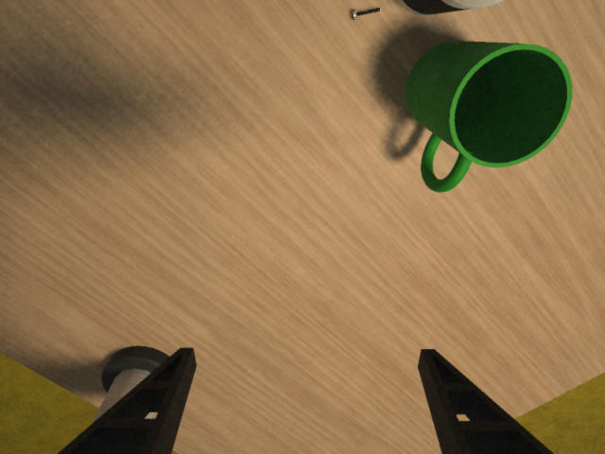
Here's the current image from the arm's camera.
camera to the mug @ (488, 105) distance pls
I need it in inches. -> 12.8 in
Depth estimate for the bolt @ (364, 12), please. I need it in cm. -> 30.2 cm
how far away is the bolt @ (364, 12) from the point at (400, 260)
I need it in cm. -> 23.7 cm
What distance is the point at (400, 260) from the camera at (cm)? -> 41.0 cm
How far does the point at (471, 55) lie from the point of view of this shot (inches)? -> 9.5 in
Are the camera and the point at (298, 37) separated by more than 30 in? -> no
